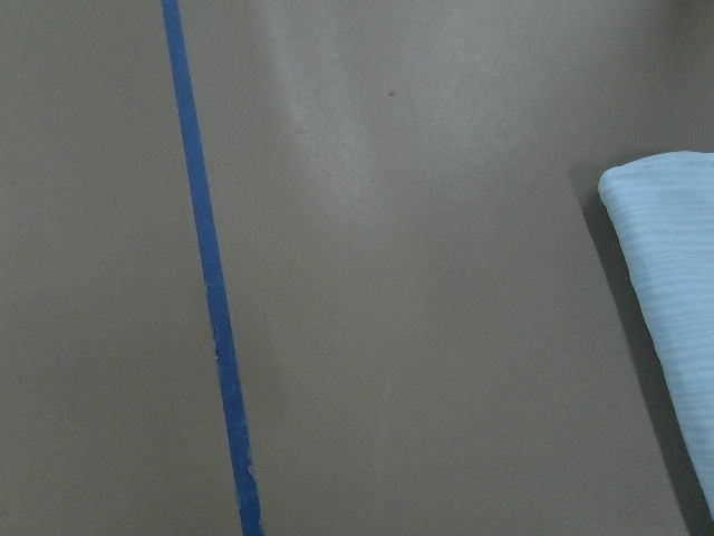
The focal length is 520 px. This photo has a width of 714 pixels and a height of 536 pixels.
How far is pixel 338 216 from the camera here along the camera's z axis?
0.292 m

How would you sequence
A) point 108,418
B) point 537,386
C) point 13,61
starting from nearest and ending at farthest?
point 108,418, point 537,386, point 13,61

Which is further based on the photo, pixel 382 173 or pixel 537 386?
pixel 382 173

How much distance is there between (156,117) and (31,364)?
148mm

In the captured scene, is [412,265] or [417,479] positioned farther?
[412,265]

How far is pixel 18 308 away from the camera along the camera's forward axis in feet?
0.869

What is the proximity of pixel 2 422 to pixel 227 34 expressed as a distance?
246mm

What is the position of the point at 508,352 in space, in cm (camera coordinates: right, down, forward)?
(8.1, 4.4, 28.0)

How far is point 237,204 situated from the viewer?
11.37 inches

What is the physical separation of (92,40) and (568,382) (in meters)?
0.336

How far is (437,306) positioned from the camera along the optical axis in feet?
0.931

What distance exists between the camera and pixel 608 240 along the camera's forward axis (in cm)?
30.3

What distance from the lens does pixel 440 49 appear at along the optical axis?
32.7cm

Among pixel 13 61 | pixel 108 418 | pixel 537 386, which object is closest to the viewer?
pixel 108 418

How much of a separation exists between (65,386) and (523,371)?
235 mm

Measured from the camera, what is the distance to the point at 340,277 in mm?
283

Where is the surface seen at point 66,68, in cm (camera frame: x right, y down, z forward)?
(-17.0, -11.8, 30.1)

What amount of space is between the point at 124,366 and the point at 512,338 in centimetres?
20.4

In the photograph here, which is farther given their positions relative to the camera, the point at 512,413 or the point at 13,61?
the point at 13,61

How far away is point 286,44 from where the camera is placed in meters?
0.318

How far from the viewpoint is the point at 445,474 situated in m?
0.261

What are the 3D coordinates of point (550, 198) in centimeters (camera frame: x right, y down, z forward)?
(11.4, -4.3, 30.7)

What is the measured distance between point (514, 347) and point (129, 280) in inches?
8.21
